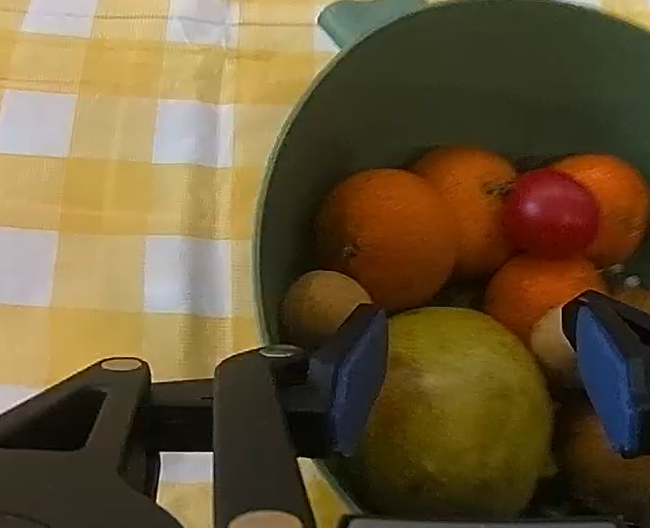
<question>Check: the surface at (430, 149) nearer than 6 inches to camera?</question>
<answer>no</answer>
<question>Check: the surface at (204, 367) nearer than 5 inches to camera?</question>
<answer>no</answer>
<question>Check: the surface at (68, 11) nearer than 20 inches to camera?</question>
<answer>yes</answer>
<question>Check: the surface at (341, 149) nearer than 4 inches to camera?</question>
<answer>no</answer>
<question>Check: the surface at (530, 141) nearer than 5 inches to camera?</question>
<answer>no</answer>
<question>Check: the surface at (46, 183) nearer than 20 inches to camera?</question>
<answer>yes</answer>
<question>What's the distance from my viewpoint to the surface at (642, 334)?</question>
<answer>Looks like 5 inches.</answer>
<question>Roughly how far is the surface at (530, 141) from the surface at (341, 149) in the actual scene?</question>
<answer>Best guess: 3 inches.</answer>
